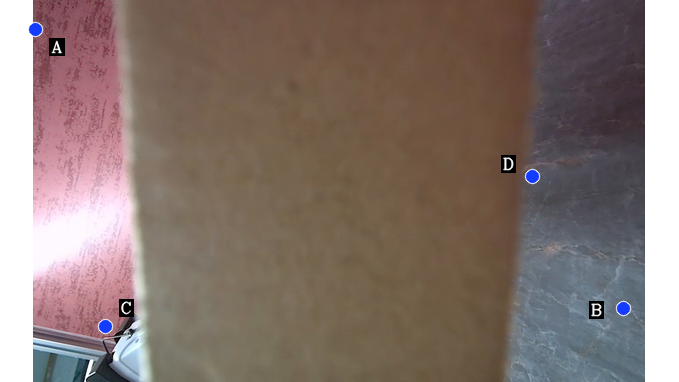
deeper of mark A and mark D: Mark A
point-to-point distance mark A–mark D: 900 millimeters
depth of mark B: 255 millimeters
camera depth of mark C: 660 millimeters
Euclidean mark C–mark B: 948 millimeters
